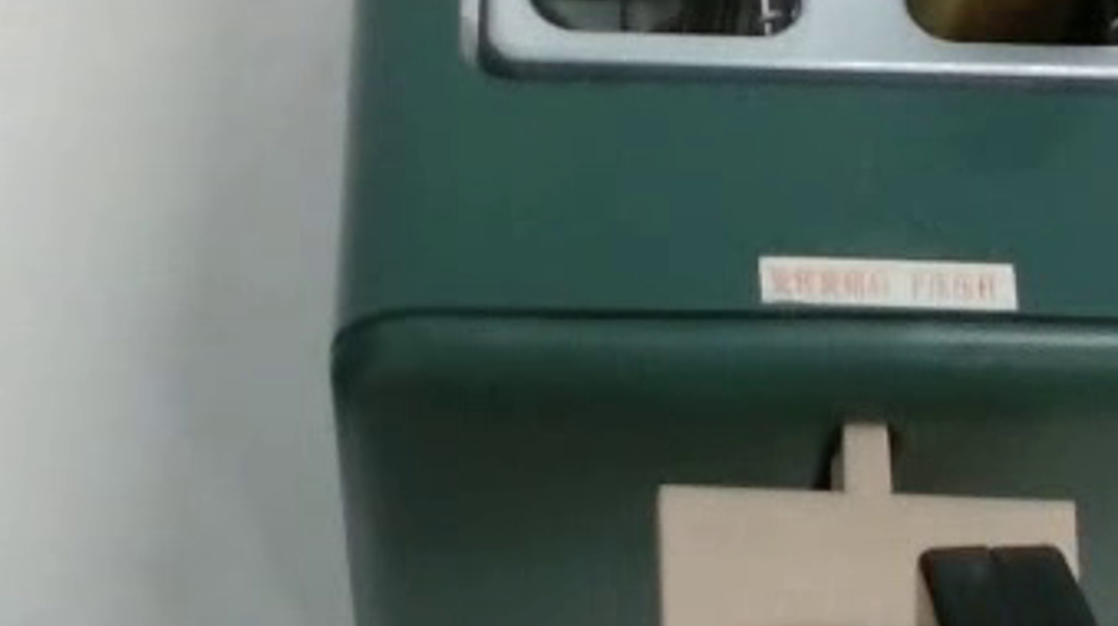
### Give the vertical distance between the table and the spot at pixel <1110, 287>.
About 15.8 cm.

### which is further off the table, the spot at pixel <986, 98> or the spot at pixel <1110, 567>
The spot at pixel <986, 98>.

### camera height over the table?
About 35.0 cm.

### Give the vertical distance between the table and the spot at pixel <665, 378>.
About 15.4 cm.

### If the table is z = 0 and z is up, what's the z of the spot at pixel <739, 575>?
About 14.6 cm.

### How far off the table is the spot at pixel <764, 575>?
About 14.6 cm.

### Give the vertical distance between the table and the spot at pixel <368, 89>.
About 15.5 cm.

